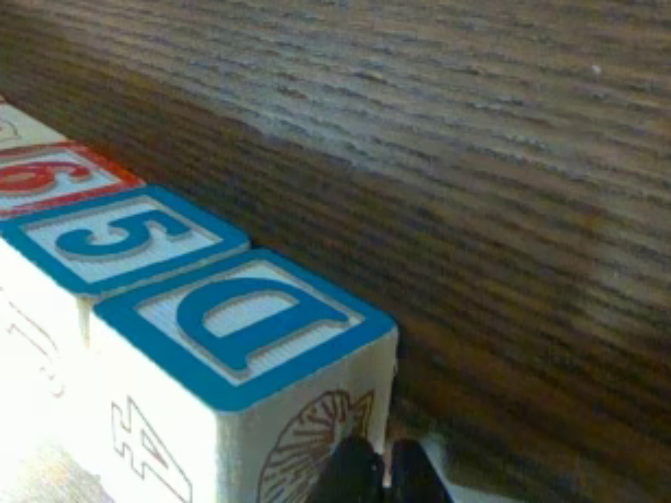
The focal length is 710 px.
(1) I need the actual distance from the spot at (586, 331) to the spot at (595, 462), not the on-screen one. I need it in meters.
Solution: I'd say 0.016 metres.
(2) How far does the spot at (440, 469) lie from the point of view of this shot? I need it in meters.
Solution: The spot at (440, 469) sits about 0.099 metres away.
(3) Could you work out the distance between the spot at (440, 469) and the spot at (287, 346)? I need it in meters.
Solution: ~0.029 metres
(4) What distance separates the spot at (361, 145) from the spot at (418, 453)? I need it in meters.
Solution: It comes to 0.039 metres.
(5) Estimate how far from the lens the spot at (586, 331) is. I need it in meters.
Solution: Maybe 0.077 metres.
